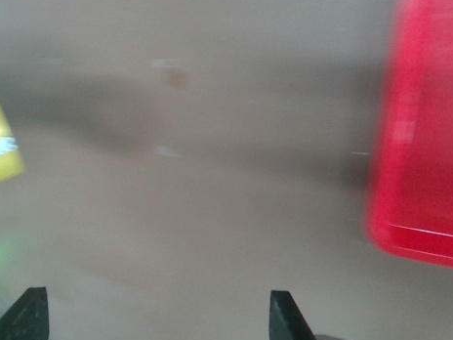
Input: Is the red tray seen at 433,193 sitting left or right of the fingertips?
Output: That's right.
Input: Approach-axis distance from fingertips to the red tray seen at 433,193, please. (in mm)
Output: That'd be 264 mm.
